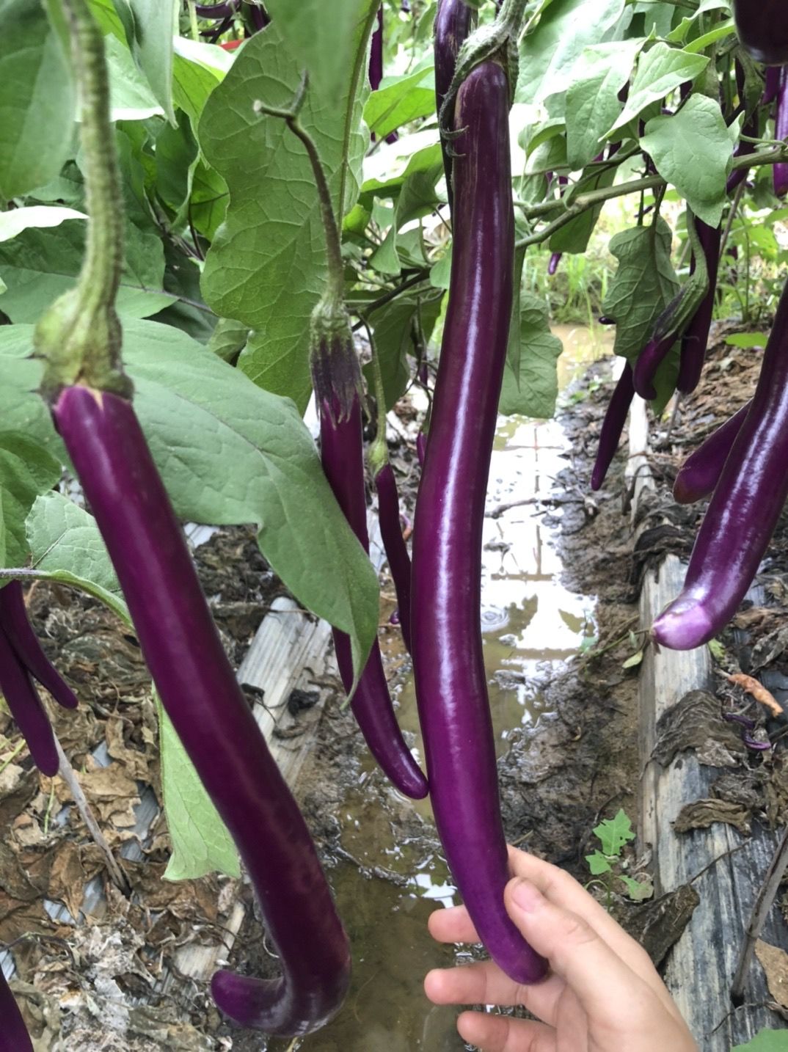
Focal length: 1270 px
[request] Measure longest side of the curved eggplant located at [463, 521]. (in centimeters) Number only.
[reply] 36.7
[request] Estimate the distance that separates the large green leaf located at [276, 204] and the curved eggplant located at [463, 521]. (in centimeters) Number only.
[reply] 17.2
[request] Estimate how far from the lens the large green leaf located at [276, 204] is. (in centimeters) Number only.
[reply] 57.3
